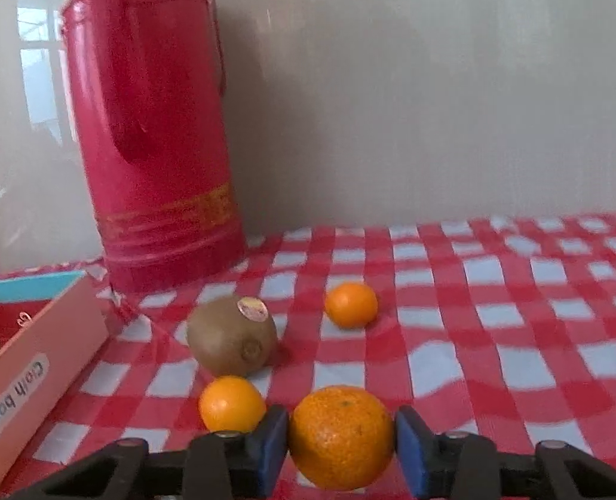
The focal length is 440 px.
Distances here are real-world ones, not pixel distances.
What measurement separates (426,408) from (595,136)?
43.3 centimetres

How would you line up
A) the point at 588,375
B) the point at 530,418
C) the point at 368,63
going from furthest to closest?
the point at 368,63, the point at 588,375, the point at 530,418

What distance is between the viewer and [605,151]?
45.3 cm

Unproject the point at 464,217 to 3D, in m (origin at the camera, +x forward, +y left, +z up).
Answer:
(0.508, -0.184, 0.042)

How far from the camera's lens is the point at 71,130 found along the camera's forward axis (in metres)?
0.535

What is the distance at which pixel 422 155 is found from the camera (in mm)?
492

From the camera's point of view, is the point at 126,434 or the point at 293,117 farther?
the point at 293,117

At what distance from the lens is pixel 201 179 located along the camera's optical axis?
40.4 cm

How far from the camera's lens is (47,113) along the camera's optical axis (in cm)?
52.9

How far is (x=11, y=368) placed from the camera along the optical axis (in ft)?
0.722

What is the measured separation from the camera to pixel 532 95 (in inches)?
17.67

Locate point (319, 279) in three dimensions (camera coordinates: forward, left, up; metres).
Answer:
(0.385, -0.010, -0.026)

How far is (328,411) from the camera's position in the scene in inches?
4.59

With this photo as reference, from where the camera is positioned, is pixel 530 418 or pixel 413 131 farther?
pixel 413 131

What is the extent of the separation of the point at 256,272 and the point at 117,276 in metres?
0.143

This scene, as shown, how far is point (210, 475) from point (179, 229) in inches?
13.66

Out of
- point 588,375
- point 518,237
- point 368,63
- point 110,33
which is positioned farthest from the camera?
point 368,63

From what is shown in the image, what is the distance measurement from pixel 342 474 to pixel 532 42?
506 mm

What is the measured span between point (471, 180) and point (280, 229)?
234 mm

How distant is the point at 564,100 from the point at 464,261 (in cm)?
26.3

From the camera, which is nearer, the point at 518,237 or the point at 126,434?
the point at 126,434

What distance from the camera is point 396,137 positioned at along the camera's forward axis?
1.607ft

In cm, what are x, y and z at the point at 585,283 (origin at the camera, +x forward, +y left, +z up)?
(31.4, -22.6, -2.1)
